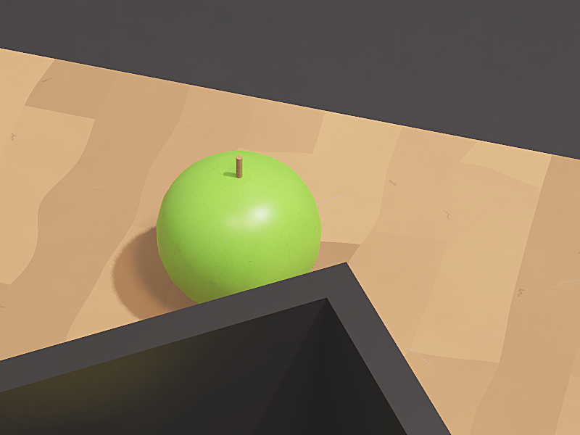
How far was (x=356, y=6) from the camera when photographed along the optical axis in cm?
191.1

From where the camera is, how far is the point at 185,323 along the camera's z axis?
58.8 cm

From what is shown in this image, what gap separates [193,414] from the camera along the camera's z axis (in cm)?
61.1

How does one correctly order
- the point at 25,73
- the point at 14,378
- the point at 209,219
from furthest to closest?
1. the point at 25,73
2. the point at 209,219
3. the point at 14,378

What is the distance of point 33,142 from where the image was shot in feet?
2.71

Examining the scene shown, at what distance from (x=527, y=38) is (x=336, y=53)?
0.20 meters

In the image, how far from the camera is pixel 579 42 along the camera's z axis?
1877 millimetres

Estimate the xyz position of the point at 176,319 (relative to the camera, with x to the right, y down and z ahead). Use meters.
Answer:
(-0.036, 0.033, 0.589)

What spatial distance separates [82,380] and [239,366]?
0.06 m

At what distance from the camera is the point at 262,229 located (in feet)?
2.35

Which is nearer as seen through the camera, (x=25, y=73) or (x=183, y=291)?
(x=183, y=291)

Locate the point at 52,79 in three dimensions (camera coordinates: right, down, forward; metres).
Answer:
(-0.110, -0.064, 0.859)

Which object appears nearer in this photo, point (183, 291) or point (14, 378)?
point (14, 378)

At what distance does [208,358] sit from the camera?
0.59 m

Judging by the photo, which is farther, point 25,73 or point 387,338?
point 25,73

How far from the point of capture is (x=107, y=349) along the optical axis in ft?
1.90

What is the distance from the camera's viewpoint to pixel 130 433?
604mm

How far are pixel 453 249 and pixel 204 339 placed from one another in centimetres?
22.1

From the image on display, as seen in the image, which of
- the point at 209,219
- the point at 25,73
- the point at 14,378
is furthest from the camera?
the point at 25,73

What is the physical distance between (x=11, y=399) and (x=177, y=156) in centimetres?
26.9

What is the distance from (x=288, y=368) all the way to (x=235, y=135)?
0.24 m

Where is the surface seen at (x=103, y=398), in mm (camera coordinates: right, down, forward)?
(-59, 58, 587)

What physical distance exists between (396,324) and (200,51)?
1.13 metres
